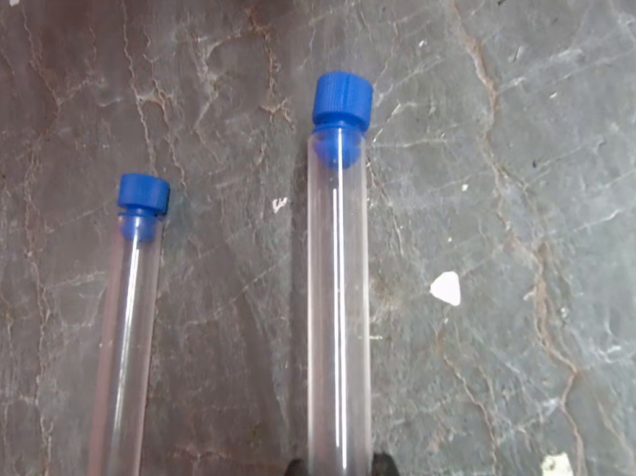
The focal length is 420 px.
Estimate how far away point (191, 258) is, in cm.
14.5
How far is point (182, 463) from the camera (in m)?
0.132
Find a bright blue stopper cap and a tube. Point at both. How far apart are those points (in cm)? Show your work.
Bright blue stopper cap: at (343, 91), depth ≈ 10.6 cm
Tube: at (124, 351), depth ≈ 14.7 cm
Difference across the image ≈ 10.5 cm
Depth difference = 14.7 - 10.6 = 4.1 cm
Total distance = √(difference across the image² + depth difference²) = √(10.5² + 4.1²) = 11.3 cm
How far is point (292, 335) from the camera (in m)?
0.129
